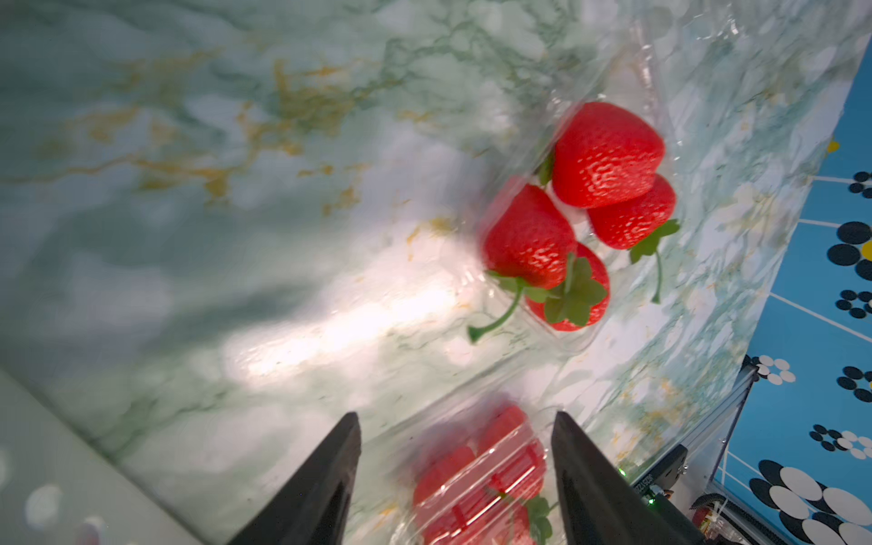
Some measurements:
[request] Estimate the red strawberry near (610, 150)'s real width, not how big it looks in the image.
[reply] about 4.2 centimeters
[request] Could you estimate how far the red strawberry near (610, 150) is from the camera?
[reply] about 12.0 centimeters
